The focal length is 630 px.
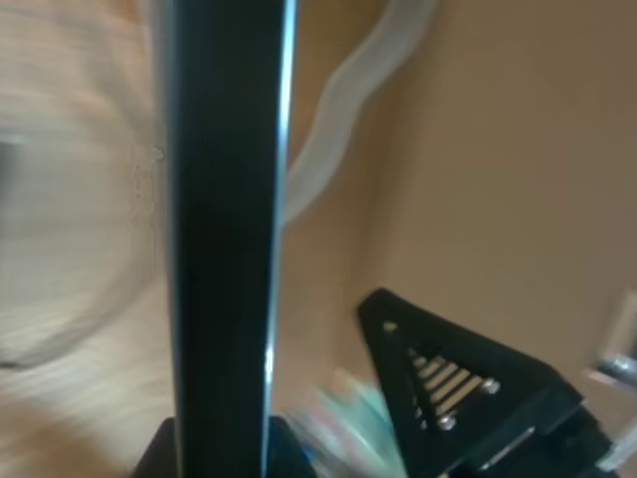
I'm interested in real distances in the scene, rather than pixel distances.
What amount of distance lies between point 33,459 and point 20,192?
0.671ft

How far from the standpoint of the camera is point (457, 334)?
25.5 centimetres

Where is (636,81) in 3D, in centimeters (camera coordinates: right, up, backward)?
(37.6, 18.9, -79.9)

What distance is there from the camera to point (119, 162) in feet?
1.359

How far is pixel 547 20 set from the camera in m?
0.841

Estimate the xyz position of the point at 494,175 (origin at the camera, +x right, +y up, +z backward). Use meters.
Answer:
(0.234, 0.087, -0.887)

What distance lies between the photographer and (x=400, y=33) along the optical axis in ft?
2.465

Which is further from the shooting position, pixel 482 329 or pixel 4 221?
pixel 482 329

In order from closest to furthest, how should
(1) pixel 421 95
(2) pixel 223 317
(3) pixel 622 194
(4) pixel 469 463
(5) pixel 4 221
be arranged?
1. (2) pixel 223 317
2. (4) pixel 469 463
3. (5) pixel 4 221
4. (3) pixel 622 194
5. (1) pixel 421 95

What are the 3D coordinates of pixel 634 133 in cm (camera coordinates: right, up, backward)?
(37.6, 12.8, -80.5)

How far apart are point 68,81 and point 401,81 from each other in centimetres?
52.0

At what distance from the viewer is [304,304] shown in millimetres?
749

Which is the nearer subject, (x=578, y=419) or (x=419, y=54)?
(x=578, y=419)

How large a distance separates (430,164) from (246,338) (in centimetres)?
89.2

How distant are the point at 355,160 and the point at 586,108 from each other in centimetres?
30.6

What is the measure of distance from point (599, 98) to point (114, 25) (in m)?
0.648

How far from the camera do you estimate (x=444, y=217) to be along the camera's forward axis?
3.043 feet

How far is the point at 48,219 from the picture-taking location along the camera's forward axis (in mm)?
374

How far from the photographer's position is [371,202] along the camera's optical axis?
834mm

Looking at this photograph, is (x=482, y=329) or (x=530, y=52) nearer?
(x=530, y=52)

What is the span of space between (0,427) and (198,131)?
420mm

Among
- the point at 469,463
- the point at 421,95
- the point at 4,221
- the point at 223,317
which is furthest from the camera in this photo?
the point at 421,95

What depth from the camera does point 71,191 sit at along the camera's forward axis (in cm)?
38.5
